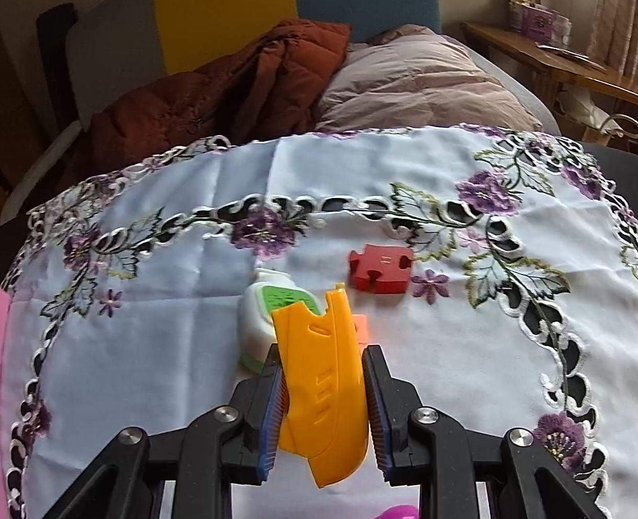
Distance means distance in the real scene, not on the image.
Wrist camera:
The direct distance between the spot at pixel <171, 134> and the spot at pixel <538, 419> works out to 641 millimeters.
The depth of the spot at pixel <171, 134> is 515 millimeters.
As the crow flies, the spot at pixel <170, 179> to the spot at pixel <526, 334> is 383 millimeters.
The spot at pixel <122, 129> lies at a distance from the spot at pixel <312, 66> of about 423 millimeters.
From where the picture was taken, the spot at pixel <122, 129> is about 560 millimeters away.
